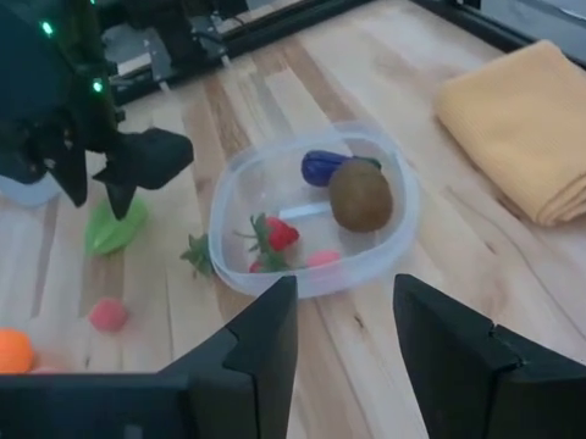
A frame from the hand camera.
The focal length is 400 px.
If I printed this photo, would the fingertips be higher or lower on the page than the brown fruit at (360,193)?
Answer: lower
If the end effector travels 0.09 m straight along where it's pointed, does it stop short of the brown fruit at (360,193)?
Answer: yes
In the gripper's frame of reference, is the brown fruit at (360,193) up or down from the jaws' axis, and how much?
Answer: 0.032 m down
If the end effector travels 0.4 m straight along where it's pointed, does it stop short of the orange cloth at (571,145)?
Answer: no
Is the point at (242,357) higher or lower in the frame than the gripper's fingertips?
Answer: lower
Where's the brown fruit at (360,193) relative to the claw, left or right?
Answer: right
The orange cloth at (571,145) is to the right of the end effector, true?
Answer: yes
